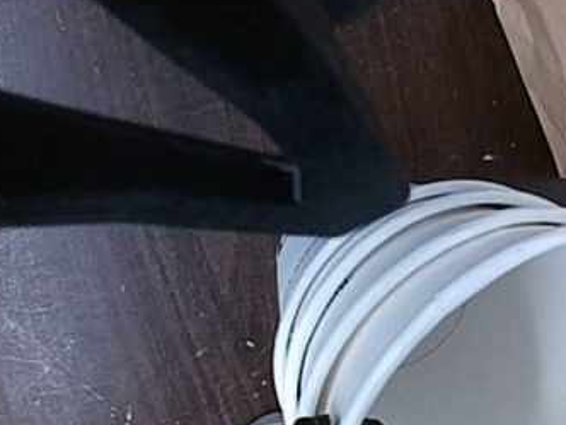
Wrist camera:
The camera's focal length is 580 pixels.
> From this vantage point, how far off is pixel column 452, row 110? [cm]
27.8cm
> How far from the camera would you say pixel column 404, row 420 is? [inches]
6.2in
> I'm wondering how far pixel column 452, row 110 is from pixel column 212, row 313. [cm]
15.6cm
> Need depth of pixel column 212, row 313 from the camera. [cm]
28.0cm
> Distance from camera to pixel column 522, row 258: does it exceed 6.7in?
nope
